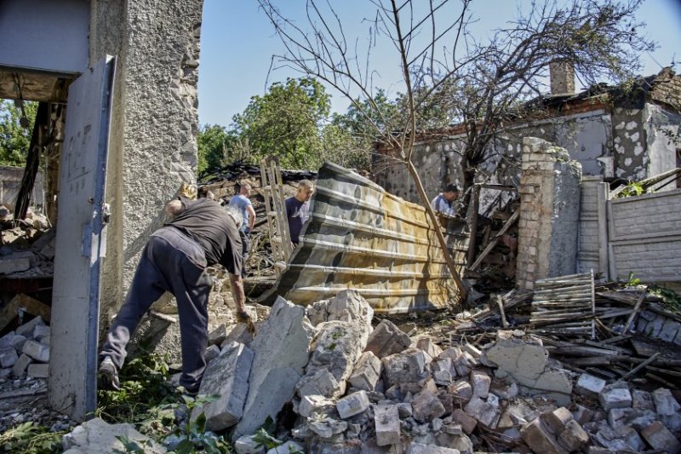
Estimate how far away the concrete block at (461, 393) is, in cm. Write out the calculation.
Edges: (447, 392), (472, 392)
True size ≈ 17.8 cm
Size in the image = 472 − 447 = 25 px
Focal length ≈ 550 px
Distance = focal length × true size / size in the image = 550 × 17.8 / 25 = 391.6 cm
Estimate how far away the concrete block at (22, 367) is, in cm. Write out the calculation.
Edges: (26, 355), (14, 377)
True size ≈ 21.5 cm
Size in the image = √((26 − 14)² + (377 − 355)²) = 25 px
Distance = focal length × true size / size in the image = 550 × 21.5 / 25 = 473.0 cm
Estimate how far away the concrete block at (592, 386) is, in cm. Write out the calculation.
Edges: (576, 380), (602, 390)
True size ≈ 20.9 cm
Size in the image = √((602 − 576)² + (390 − 380)²) = 28 px
Distance = focal length × true size / size in the image = 550 × 20.9 / 28 = 410.5 cm
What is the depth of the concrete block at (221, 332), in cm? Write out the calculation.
Edges: (207, 344), (231, 327)
True size ≈ 25.1 cm
Size in the image = √((231 − 207)² + (344 − 327)²) = 29 px
Distance = focal length × true size / size in the image = 550 × 25.1 / 29 = 476.0 cm
